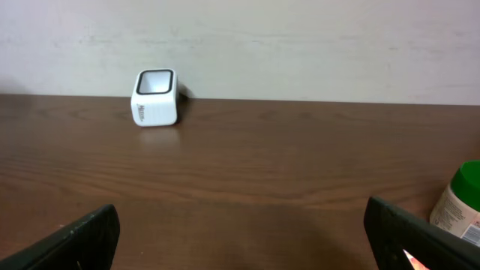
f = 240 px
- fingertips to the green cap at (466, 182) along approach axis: 13.0 cm.
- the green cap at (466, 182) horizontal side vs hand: Right.
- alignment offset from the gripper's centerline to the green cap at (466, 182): 22.8 cm to the right, 7.4 cm down.
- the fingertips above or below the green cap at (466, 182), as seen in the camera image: Below.
